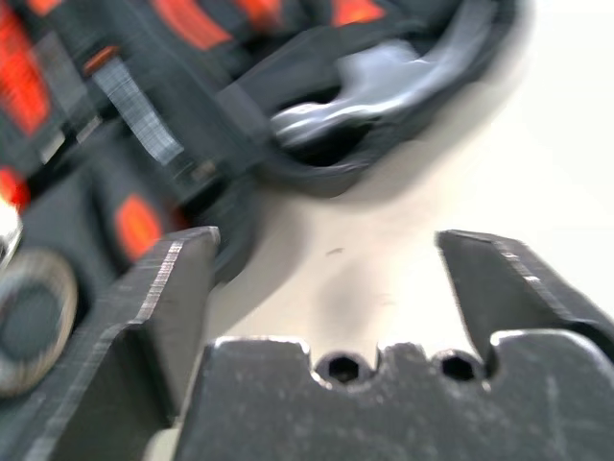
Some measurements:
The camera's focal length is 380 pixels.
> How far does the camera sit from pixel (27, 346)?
143 mm
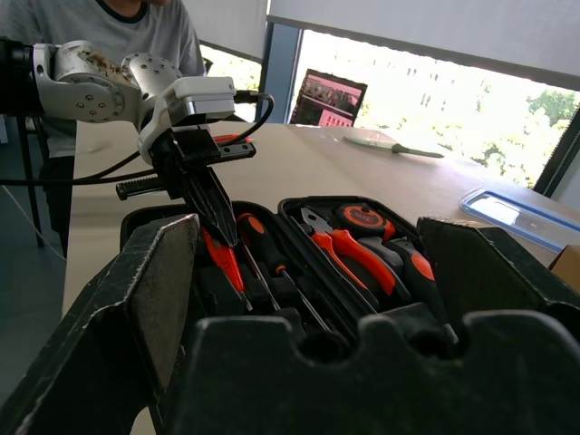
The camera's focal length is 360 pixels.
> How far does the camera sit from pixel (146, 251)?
69 mm
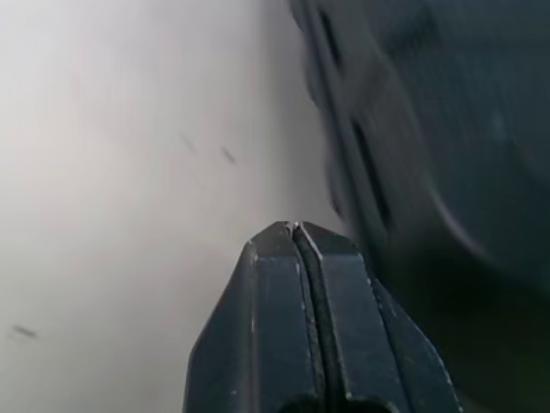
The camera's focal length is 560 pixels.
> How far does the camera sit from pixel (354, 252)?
78 mm
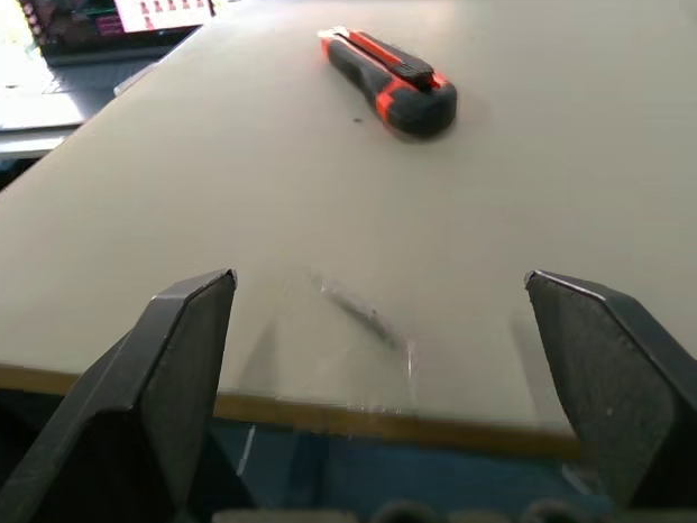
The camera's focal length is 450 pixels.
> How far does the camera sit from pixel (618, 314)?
73 mm
